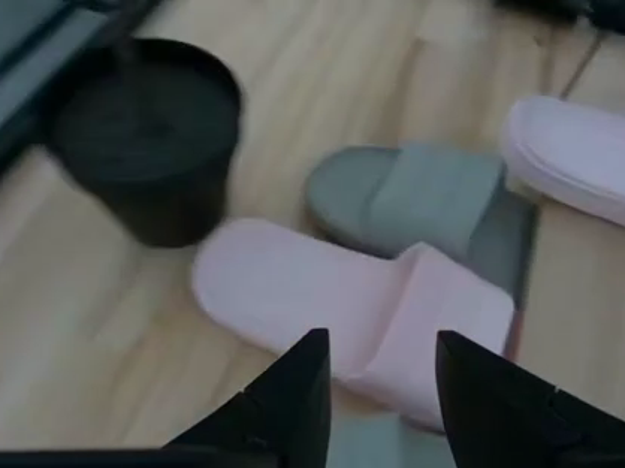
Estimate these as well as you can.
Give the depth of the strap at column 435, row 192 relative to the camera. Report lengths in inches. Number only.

13.1

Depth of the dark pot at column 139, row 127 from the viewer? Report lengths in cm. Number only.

29.6

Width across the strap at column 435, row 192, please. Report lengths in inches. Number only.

2.8

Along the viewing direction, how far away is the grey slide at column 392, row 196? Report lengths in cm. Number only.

33.4

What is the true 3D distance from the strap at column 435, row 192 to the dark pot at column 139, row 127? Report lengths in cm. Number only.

19.5

